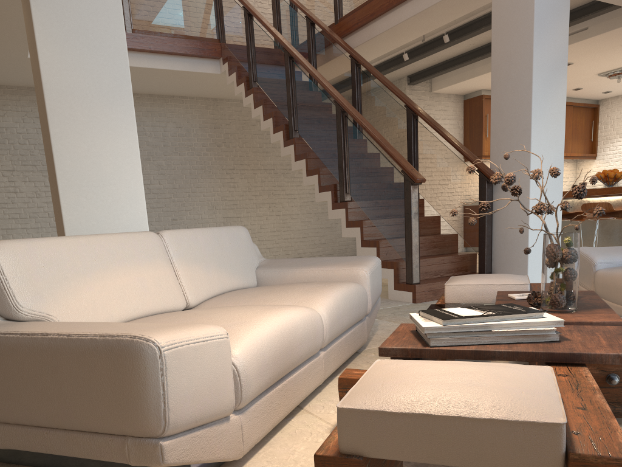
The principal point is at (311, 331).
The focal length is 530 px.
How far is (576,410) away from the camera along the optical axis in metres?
1.06

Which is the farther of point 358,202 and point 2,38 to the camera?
point 2,38

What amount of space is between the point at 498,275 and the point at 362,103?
172 inches

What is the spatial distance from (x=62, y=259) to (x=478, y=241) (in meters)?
4.06

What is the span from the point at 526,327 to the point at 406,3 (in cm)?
564

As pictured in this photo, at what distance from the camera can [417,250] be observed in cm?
459

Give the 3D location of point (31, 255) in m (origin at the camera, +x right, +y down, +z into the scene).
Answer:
(-0.94, -0.26, 1.78)

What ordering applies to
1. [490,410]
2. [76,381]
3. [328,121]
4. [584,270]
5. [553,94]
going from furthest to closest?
[328,121] → [553,94] → [584,270] → [76,381] → [490,410]

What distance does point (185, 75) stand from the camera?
294 inches

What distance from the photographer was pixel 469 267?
5199 millimetres

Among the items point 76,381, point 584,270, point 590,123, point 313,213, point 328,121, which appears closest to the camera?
point 76,381

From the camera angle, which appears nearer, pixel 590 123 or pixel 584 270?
pixel 584 270

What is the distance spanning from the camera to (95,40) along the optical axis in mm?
2779

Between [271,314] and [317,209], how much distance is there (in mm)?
8616

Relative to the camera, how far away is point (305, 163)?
5.86 m

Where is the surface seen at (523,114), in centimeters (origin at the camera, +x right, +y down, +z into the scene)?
(182, -187, 453)

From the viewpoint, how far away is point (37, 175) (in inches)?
307

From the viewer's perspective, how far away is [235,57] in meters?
7.10

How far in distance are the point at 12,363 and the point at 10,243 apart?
568mm

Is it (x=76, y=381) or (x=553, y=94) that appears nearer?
(x=76, y=381)

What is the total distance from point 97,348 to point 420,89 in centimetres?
921

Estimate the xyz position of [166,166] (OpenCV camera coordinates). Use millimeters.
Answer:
(-2377, -2711, 8688)

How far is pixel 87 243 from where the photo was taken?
2030 millimetres
